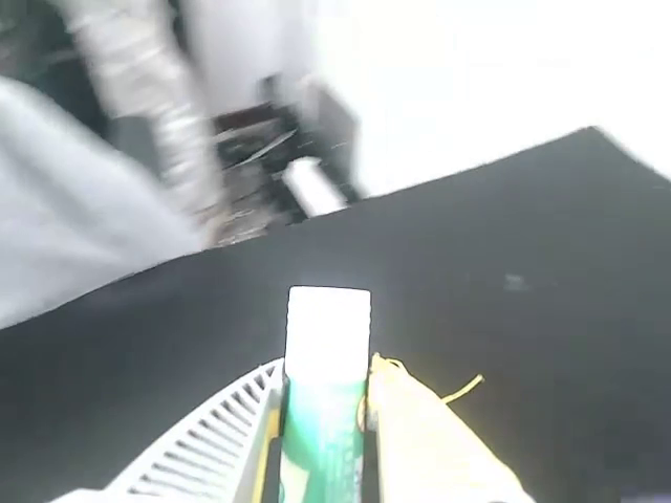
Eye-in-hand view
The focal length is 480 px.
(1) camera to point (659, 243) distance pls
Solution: Its depth is about 50.4 cm.
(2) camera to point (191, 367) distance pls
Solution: Its depth is about 41.2 cm.
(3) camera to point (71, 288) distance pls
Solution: Its depth is about 45.3 cm.
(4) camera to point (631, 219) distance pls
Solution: Its depth is about 52.5 cm.
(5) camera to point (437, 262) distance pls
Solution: Its depth is about 48.3 cm.
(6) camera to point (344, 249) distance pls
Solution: Its depth is about 48.9 cm.
